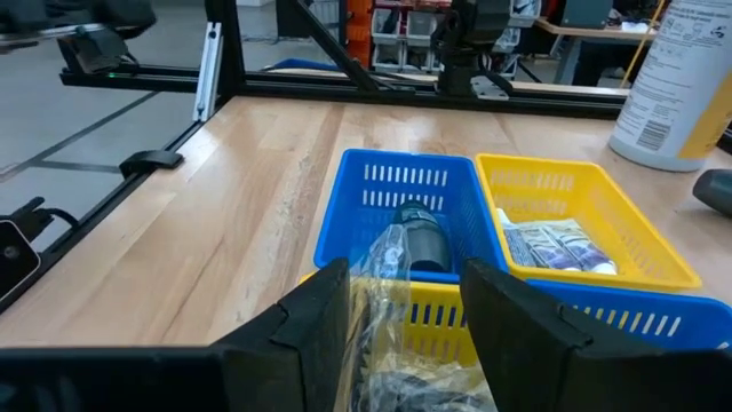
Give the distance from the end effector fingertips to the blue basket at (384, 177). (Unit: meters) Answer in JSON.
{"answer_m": 0.233}
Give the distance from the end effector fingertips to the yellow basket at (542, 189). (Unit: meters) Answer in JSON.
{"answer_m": 0.277}
